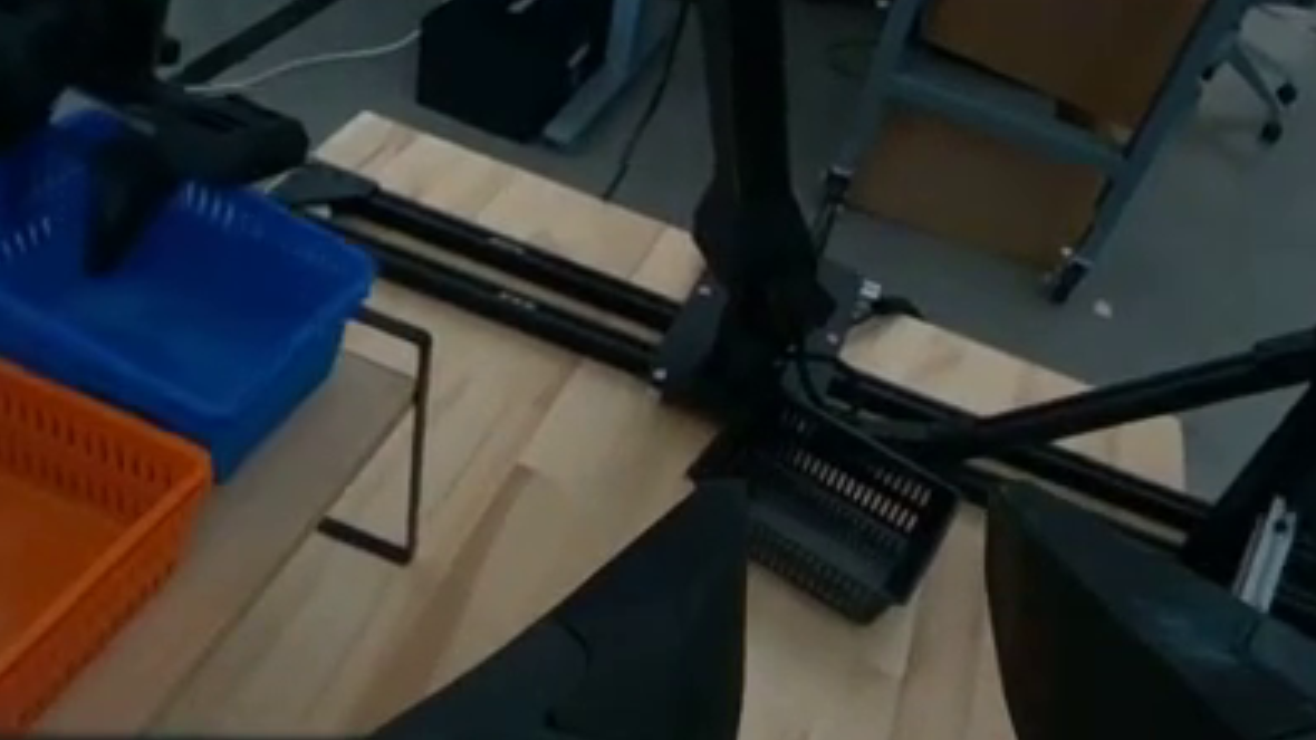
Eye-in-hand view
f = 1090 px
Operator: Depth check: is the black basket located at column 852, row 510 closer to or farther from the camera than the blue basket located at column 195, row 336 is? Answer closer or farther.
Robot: Farther.
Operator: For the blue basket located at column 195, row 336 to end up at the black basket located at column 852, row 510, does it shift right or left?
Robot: Right.
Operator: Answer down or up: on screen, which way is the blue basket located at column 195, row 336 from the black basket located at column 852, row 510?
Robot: Up.
